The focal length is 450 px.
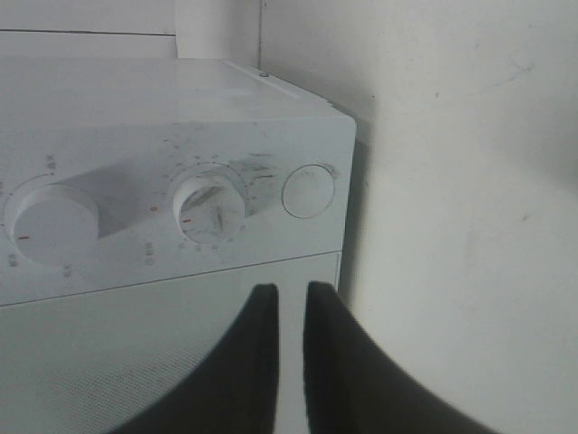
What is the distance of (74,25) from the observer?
91.1cm

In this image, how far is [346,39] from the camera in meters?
0.310

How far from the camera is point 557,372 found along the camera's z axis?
0.178 metres

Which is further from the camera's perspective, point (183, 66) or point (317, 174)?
point (183, 66)

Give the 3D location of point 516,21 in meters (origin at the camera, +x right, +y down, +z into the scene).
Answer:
(0.091, -0.071, 0.183)

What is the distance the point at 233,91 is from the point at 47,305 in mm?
173

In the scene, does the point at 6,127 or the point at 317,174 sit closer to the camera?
the point at 6,127

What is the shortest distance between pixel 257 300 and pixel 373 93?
21.1cm

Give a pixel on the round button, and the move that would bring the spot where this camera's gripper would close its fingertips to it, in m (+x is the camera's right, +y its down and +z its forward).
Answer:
[309,190], offset (0.012, -0.037, 0.156)

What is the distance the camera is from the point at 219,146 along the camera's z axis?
246 mm

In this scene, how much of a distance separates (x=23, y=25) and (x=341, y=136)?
0.867 meters

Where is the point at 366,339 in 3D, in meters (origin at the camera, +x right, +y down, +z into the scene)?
(0.015, 0.027, 0.088)

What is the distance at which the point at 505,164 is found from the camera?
0.635 ft

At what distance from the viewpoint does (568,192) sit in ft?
0.551

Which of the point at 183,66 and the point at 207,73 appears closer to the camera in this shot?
the point at 207,73

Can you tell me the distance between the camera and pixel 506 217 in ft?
0.642

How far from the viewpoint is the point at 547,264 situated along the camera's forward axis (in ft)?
0.586

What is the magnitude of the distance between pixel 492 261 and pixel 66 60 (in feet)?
1.342
